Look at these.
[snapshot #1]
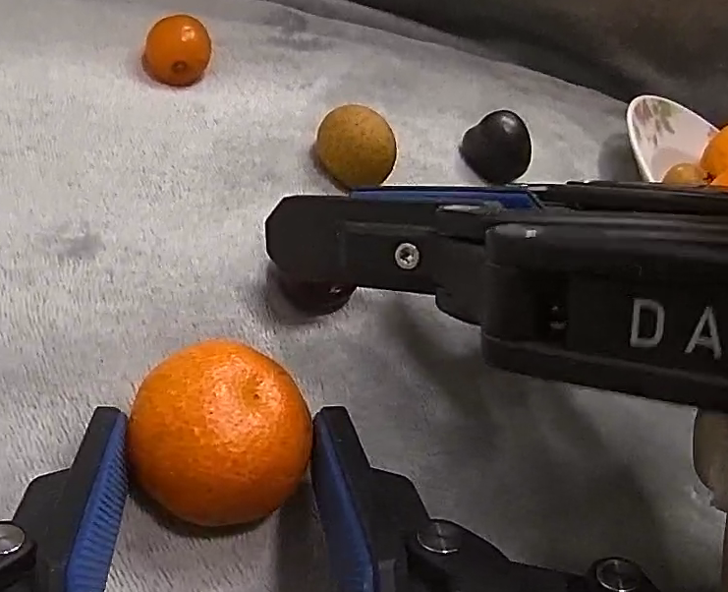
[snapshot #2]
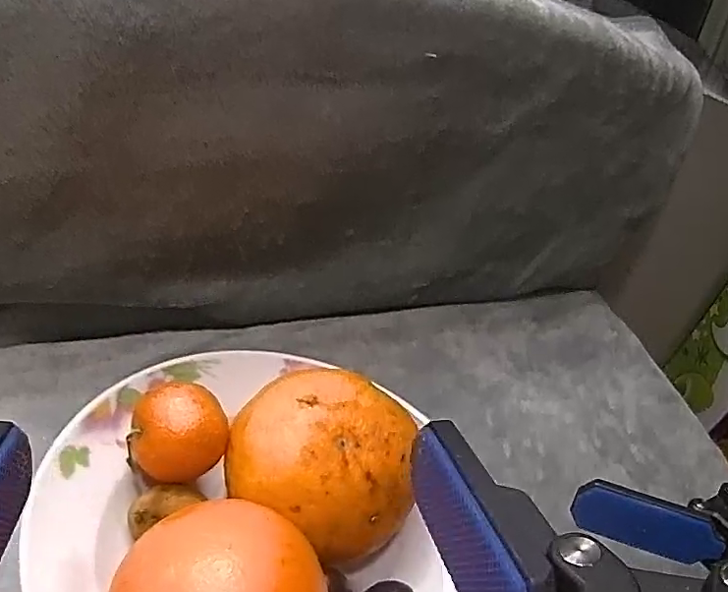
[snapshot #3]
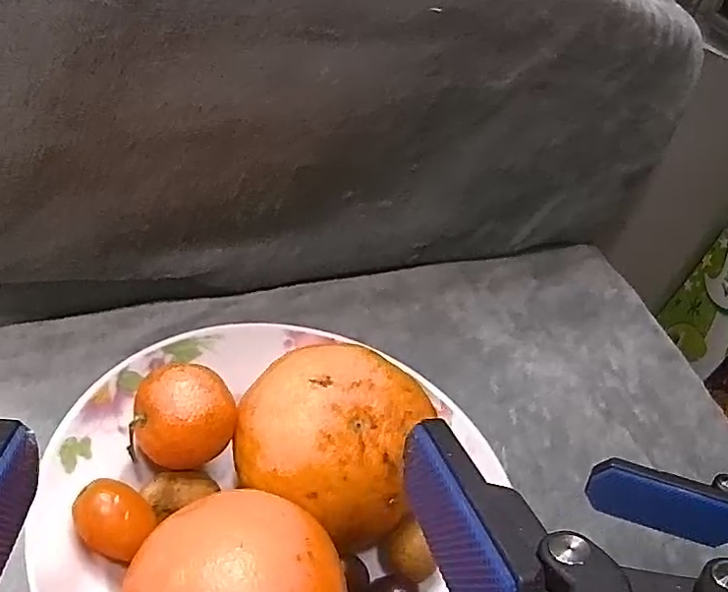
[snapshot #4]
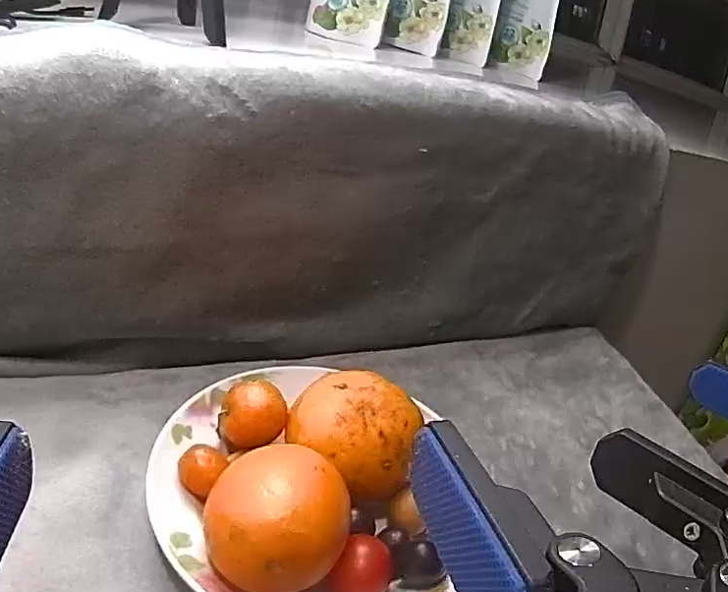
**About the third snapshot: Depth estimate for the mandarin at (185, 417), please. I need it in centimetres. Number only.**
18.7

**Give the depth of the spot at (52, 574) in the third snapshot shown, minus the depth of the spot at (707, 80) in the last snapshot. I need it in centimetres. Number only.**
-147.2

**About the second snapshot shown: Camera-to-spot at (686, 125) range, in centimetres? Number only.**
38.5

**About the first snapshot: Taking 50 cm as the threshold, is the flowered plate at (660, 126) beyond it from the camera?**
No.

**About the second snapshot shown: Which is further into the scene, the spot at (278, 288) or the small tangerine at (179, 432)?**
spot at (278, 288)

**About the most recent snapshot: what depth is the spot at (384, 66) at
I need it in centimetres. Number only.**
36.8

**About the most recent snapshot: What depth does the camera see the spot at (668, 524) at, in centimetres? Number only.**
13.6

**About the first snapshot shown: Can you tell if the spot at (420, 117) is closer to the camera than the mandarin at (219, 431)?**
No.

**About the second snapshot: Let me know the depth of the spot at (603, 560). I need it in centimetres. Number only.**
8.0

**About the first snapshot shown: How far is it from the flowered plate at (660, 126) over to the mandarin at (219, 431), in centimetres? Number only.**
28.7

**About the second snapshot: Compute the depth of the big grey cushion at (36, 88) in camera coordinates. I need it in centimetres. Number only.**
17.4

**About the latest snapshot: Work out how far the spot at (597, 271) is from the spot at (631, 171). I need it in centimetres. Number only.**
9.3

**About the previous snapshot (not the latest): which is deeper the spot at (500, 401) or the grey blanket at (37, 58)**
spot at (500, 401)

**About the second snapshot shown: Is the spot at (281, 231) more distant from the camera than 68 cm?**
No.

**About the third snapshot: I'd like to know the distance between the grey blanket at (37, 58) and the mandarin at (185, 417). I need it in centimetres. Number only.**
12.5

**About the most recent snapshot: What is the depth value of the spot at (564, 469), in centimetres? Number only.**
38.7

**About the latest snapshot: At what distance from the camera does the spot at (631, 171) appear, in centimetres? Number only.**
46.7

